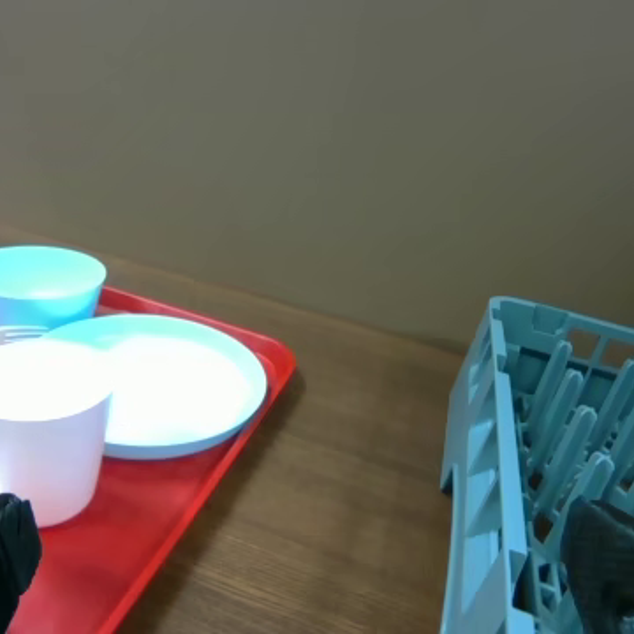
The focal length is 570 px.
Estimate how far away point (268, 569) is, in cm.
32.2
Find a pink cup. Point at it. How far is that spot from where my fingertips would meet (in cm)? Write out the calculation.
Where the fingertips would meet: at (299, 525), depth ~ 9.5 cm
Pink cup: at (34, 432), depth ~ 27.2 cm
Ahead = object depth - fingertip depth = 27.2 - 9.5 = 17.7 cm
Right of the fingertips ~ -12.7 cm
Down from the fingertips ~ 2.1 cm
Straight-line distance = sqrt(ahead**2 + right**2 + down**2) = sqrt(17.7**2 + (-12.7)**2 + 2.1**2) = 21.9 cm
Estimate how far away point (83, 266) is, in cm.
53.8
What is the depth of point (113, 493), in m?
0.348
